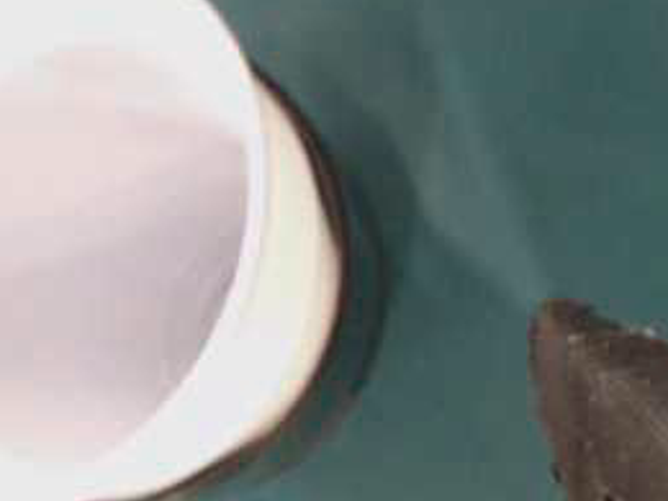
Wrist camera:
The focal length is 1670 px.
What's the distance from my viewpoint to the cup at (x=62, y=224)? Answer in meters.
0.268
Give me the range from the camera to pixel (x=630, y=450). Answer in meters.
0.118
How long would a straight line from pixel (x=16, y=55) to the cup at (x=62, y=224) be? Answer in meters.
0.031
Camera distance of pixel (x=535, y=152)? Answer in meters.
0.304
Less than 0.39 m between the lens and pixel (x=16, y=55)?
yes
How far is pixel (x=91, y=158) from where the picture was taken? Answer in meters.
0.264
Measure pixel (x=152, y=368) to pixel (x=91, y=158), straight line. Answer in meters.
0.040
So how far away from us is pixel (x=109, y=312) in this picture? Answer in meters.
0.277
